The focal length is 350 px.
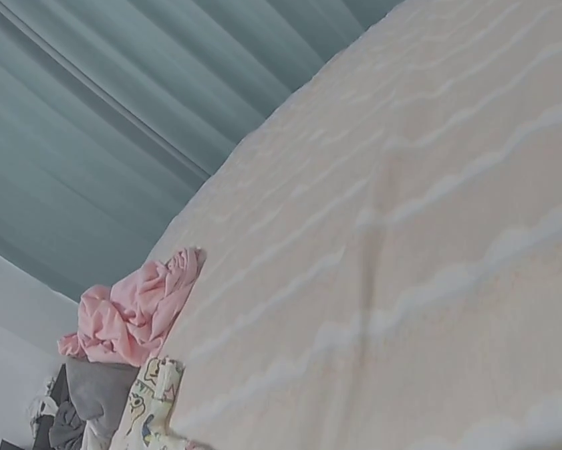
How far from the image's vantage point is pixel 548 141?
0.147 metres

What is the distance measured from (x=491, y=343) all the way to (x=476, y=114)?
0.588ft

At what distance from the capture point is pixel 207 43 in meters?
1.410

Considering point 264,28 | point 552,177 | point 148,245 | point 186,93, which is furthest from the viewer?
point 148,245

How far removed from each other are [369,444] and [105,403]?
53.4 cm

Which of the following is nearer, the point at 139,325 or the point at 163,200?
the point at 139,325

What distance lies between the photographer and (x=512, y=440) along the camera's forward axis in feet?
0.259

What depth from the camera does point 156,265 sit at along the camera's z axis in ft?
2.095

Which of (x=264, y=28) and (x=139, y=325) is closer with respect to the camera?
(x=139, y=325)

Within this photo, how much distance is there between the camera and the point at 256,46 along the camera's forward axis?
1.385 meters

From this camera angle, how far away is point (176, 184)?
184.1 centimetres

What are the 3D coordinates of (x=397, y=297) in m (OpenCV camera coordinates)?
(0.059, 0.037, 0.170)

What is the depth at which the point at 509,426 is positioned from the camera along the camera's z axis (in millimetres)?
83

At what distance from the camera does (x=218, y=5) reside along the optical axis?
131.4 cm

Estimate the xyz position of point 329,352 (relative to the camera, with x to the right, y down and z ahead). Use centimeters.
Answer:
(2.5, 7.1, 18.8)

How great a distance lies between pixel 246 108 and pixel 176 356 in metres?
1.292

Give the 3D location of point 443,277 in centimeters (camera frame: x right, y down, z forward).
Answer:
(7.7, 2.4, 15.2)

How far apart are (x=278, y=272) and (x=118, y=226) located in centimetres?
201.0

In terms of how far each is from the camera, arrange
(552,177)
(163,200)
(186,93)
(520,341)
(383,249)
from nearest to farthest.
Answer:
(520,341)
(552,177)
(383,249)
(186,93)
(163,200)

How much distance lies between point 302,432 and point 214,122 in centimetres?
158.9

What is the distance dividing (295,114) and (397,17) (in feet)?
1.085

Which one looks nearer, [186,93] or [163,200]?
[186,93]

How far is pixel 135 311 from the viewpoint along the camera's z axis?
588mm
